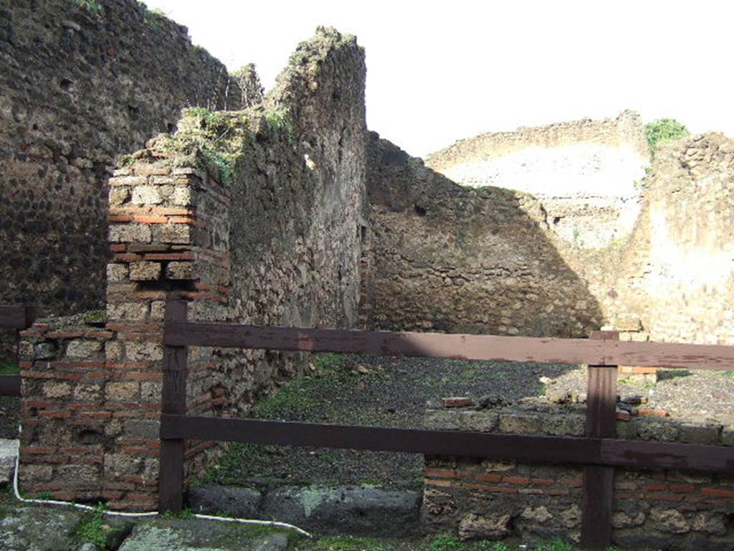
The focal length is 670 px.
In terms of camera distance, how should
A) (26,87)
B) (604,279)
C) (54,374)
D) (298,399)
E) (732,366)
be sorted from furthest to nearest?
(604,279) → (26,87) → (298,399) → (54,374) → (732,366)

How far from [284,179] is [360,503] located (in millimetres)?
4325

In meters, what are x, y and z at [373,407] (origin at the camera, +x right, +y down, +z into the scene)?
(0.07, 1.41, 7.10)

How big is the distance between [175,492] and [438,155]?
2226cm

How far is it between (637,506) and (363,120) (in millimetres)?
10001

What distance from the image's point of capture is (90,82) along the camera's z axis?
10.3 m

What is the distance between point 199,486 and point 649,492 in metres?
2.74

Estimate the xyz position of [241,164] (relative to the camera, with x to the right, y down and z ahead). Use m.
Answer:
(-1.09, -0.96, 5.79)

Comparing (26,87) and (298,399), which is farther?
(26,87)

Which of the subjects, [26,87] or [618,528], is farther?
[26,87]

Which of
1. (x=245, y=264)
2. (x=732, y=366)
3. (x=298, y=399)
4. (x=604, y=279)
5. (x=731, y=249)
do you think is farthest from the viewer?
(x=604, y=279)

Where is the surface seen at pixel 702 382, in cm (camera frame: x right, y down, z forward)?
(436, 139, 865)

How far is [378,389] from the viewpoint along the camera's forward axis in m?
8.23

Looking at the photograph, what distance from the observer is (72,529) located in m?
3.92

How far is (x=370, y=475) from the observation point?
4.76 metres

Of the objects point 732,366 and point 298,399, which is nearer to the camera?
point 732,366

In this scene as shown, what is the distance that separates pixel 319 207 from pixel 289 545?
609cm

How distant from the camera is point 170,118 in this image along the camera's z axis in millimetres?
12500

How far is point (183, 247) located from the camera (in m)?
4.41

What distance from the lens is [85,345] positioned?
435cm

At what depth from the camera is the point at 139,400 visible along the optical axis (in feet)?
13.9

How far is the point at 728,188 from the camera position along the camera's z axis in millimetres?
10914

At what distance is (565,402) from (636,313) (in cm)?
937
